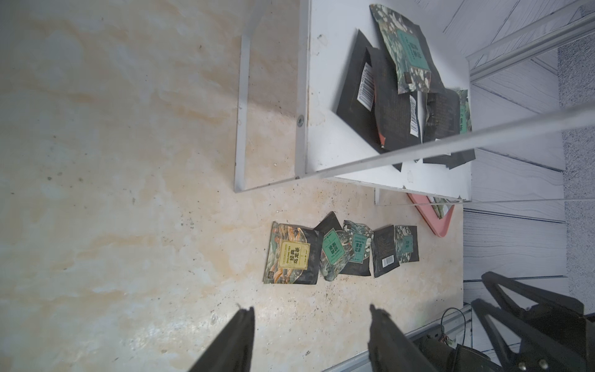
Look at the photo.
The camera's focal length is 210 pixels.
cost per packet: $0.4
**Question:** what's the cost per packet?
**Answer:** Each packet costs $0.4.

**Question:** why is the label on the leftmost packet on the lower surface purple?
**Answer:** It's yellow, not purple.

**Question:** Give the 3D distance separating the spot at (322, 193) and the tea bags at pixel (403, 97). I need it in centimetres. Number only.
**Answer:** 19.1

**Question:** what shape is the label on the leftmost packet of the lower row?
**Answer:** It's roughly square.

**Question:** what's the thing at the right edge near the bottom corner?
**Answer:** It's a black mechanical part with angular arms, likely a gripper or robot part.

